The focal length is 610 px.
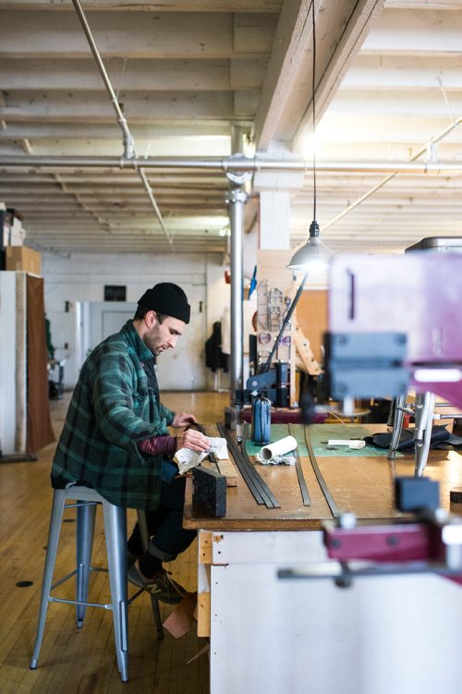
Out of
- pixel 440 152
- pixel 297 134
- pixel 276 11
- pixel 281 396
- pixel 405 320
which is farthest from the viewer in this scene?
pixel 440 152

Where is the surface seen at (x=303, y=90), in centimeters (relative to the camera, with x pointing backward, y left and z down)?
(-427, -50, -178)

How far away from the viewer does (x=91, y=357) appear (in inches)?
94.9

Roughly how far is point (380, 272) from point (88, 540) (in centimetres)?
221

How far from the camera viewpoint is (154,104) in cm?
486

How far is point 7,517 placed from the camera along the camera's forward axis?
4473 mm

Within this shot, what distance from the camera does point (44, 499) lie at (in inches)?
195

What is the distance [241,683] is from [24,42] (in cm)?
363

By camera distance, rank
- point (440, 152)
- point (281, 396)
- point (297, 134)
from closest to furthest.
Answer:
point (281, 396)
point (297, 134)
point (440, 152)

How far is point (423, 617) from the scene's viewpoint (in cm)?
186

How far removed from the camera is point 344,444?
290 centimetres

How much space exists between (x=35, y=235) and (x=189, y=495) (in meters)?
9.72

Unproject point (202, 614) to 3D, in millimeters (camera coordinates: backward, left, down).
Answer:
(-1852, 85, 808)

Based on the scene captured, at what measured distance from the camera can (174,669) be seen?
2.52 m

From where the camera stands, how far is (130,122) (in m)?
5.26

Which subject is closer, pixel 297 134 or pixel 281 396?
pixel 281 396

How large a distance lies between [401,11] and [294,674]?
11.4ft

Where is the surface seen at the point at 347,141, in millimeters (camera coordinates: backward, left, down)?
(-5625, -1071, -1879)

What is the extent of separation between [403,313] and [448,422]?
2.56m

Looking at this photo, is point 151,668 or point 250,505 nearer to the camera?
point 250,505

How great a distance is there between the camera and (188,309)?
266cm

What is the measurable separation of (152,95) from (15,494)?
134 inches

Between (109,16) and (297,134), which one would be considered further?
(297,134)
